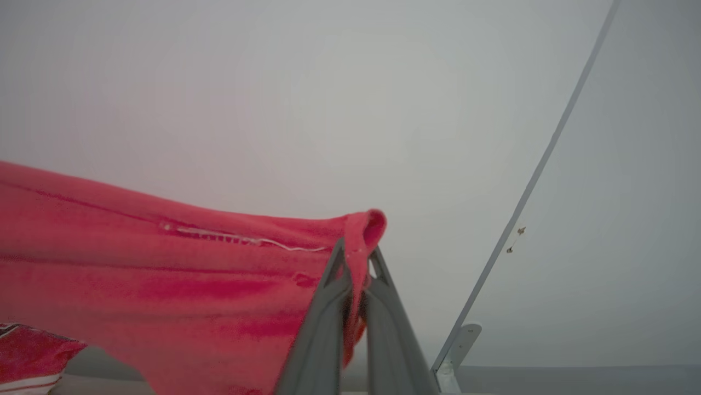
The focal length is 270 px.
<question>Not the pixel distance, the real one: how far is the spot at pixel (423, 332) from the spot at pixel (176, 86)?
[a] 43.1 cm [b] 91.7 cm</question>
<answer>a</answer>
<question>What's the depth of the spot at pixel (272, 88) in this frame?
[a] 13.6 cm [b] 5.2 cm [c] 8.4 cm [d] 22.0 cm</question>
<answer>d</answer>
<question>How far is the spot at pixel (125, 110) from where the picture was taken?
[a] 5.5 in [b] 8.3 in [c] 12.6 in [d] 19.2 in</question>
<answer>b</answer>
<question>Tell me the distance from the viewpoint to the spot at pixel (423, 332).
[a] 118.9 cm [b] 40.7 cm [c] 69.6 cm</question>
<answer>b</answer>
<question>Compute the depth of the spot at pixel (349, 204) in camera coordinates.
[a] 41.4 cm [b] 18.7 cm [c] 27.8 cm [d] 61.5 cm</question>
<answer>c</answer>
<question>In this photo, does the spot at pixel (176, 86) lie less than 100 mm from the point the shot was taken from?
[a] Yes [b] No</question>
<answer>b</answer>
